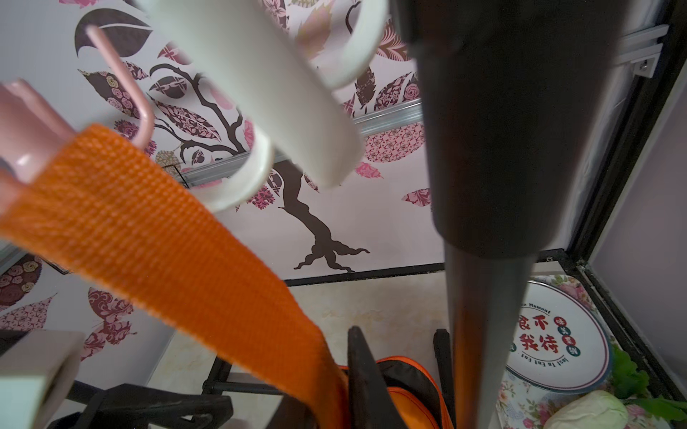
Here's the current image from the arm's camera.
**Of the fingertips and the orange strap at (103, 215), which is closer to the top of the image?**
the orange strap at (103, 215)

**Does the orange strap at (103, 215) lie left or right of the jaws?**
left

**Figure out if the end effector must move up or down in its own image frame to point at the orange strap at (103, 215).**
up

